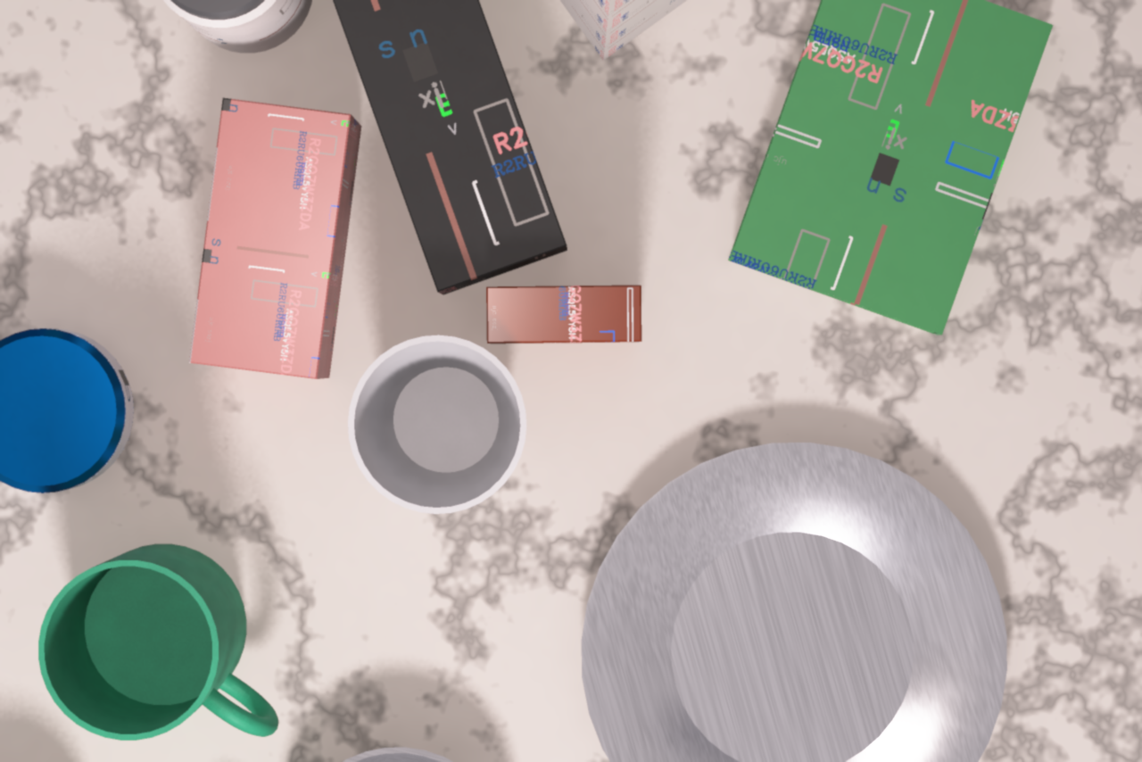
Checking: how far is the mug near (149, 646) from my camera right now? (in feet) about 4.7ft
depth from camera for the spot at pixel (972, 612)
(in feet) about 4.7ft
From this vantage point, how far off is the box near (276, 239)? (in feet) about 4.5ft
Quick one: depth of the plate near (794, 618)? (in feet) about 4.7ft
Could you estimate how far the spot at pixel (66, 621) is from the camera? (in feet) about 4.5ft
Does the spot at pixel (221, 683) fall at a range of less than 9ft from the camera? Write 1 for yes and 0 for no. 1
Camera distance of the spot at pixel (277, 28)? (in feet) about 4.6ft
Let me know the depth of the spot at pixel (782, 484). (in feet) about 4.7ft
